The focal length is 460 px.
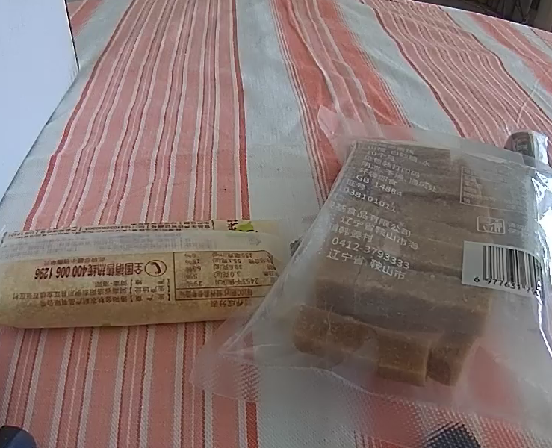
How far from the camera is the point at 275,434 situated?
0.106 metres

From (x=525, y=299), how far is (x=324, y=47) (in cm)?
21.1

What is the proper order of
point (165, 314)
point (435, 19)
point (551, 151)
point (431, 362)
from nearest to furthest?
point (431, 362)
point (165, 314)
point (551, 151)
point (435, 19)

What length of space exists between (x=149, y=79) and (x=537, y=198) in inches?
7.51

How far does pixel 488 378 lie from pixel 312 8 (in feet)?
0.996

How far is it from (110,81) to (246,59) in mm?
76

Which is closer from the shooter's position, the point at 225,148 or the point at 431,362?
the point at 431,362

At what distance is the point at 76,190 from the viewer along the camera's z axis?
6.56 inches

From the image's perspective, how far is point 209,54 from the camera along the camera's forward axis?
0.253 meters

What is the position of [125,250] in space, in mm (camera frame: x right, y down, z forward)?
(-43, 7, 127)

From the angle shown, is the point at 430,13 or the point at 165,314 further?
the point at 430,13

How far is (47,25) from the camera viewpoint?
190 mm

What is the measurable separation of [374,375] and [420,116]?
6.14 inches

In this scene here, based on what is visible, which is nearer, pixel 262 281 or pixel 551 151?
pixel 262 281

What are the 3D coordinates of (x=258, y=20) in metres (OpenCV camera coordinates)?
(-0.009, -0.142, 0.298)

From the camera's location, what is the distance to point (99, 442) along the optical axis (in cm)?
10.0

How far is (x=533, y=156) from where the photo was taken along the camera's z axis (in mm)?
182

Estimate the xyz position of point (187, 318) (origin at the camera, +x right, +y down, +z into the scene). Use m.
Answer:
(-0.025, 0.026, 0.125)

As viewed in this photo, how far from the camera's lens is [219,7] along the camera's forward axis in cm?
31.6

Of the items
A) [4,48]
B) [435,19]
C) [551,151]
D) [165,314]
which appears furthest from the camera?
[435,19]

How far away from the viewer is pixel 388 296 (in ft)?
0.359

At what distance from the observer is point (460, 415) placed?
0.314 ft

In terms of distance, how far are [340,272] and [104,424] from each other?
72 millimetres
